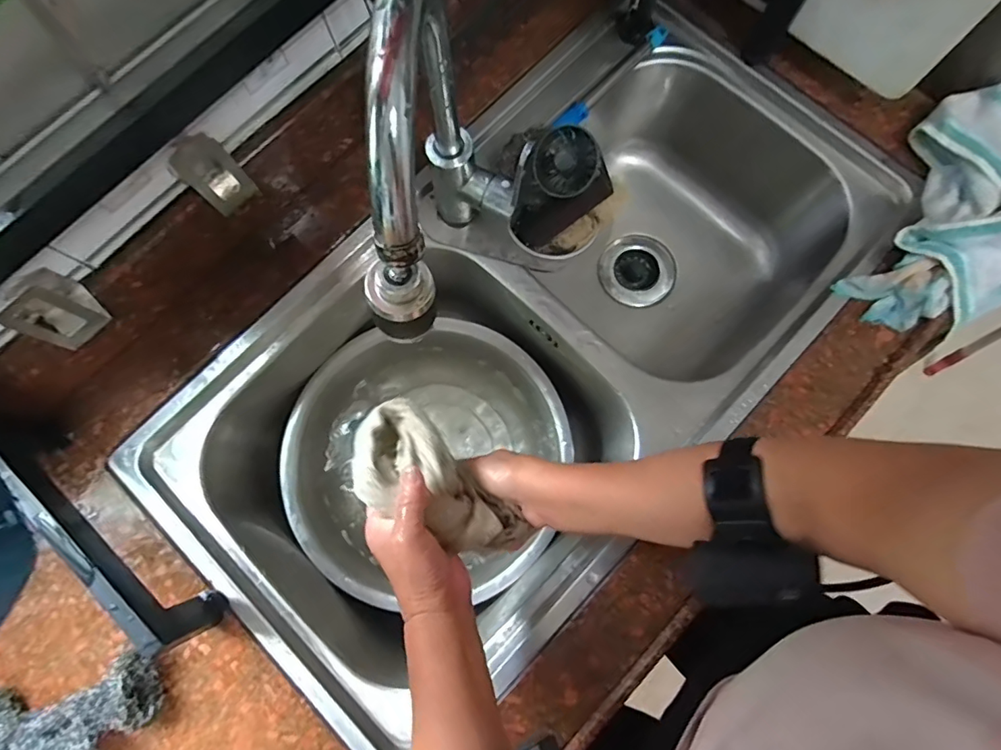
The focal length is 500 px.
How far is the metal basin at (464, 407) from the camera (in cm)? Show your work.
Opposite edges: (278, 459), (573, 459)
True size ≈ 37.6 cm
Apparent size = 573 − 278 = 295 px
Depth = focal length × true size ÷ apparent size = 500 × 37.6 ÷ 295 = 63.7 cm
